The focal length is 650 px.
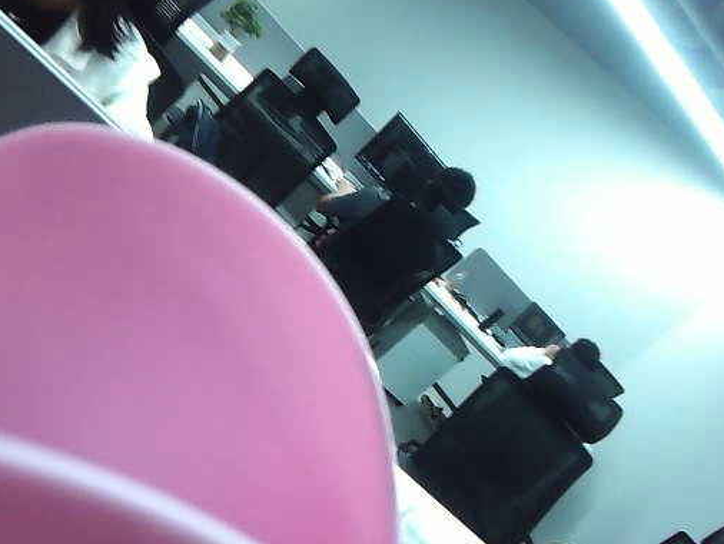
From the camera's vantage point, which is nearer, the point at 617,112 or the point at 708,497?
the point at 708,497

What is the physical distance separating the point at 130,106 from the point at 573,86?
4256mm

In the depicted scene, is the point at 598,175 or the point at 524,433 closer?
the point at 524,433

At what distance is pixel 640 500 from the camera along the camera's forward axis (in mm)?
3868

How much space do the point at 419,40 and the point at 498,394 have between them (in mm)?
3625

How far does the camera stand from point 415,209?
2883mm

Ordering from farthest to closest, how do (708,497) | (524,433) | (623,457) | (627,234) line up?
(627,234) > (623,457) > (708,497) > (524,433)

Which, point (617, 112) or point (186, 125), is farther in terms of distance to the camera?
point (617, 112)

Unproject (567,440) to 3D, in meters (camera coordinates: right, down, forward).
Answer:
(0.627, 0.515, 1.997)

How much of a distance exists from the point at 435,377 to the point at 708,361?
1.750 meters

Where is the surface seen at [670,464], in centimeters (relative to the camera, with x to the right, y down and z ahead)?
(183.8, 114.9, 391.4)

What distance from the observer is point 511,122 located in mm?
4830

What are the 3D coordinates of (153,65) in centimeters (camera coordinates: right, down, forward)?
(-35.0, -34.7, 110.1)

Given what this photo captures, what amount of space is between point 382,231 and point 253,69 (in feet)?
4.602

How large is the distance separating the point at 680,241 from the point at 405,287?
2.606 m

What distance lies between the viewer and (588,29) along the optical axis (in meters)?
4.721

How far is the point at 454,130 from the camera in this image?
4.868 m

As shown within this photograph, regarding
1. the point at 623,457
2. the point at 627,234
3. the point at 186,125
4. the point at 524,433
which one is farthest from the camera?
the point at 627,234

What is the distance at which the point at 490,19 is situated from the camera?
4.894 m

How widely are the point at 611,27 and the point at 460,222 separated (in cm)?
254.9

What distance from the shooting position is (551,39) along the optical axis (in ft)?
15.656

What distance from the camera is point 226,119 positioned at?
9.320 feet

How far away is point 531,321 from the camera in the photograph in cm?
436.1
